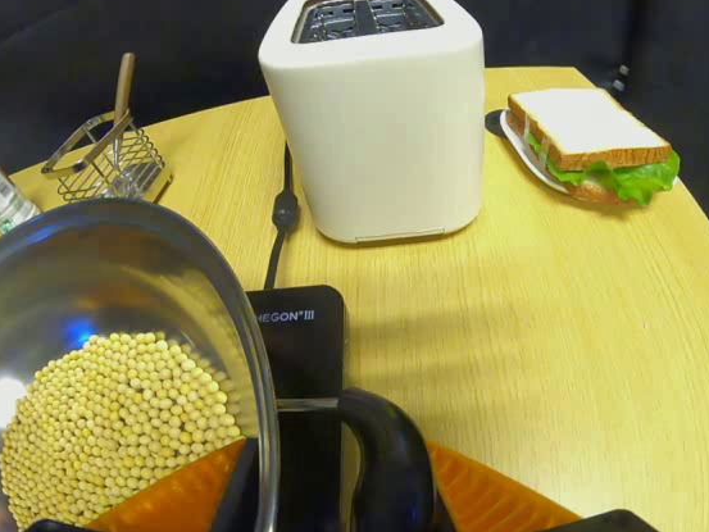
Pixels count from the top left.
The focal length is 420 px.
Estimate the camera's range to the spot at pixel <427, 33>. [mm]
Around 169 mm.
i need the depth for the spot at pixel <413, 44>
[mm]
169 mm.
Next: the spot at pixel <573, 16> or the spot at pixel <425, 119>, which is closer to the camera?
It's the spot at pixel <425, 119>.
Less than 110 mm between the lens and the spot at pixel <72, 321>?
No
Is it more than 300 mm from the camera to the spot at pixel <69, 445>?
No
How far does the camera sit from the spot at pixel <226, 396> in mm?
It's 171 mm away.
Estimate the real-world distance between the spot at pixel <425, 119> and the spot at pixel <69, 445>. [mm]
I'd say 277 mm.
